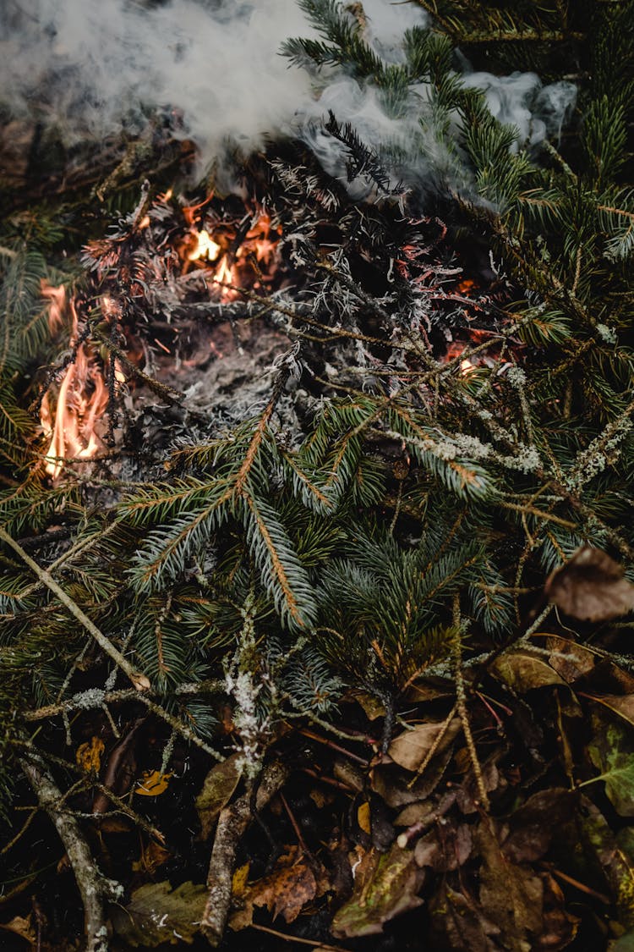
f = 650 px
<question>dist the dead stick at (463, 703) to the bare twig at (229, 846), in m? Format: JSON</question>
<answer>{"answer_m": 0.222}</answer>
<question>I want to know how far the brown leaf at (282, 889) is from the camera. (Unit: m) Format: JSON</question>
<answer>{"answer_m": 0.511}</answer>
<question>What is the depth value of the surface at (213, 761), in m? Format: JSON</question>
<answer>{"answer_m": 0.579}</answer>
